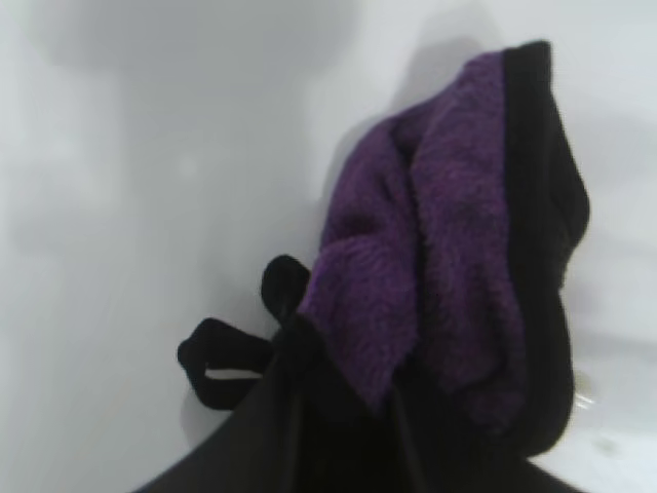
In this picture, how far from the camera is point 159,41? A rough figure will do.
~0.16m.
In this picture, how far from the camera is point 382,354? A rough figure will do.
~0.10m.
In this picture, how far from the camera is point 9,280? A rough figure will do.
~0.16m.
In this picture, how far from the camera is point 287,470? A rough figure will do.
~0.07m.
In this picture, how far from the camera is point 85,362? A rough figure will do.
~0.16m.
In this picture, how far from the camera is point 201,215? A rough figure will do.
~0.15m.
